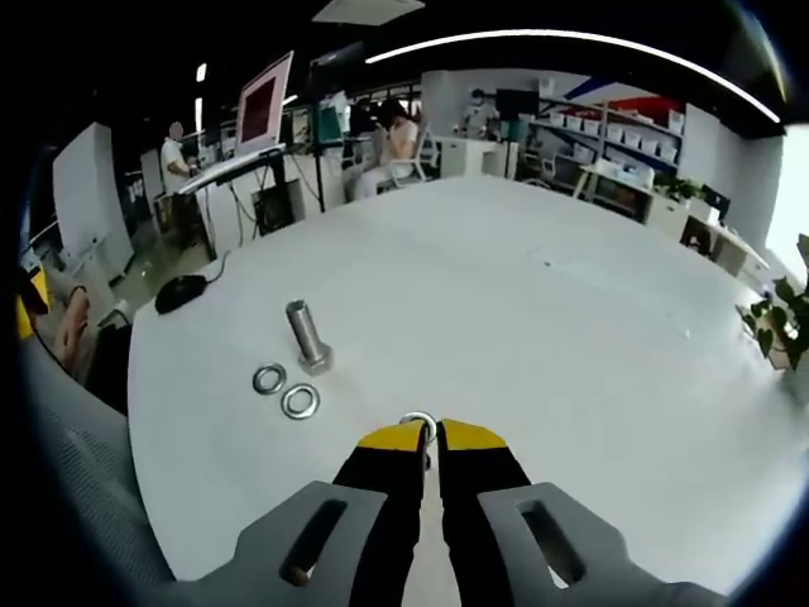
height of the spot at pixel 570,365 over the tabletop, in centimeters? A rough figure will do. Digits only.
0
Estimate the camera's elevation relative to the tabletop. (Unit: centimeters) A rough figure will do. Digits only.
19
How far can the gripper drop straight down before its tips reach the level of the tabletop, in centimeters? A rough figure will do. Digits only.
7
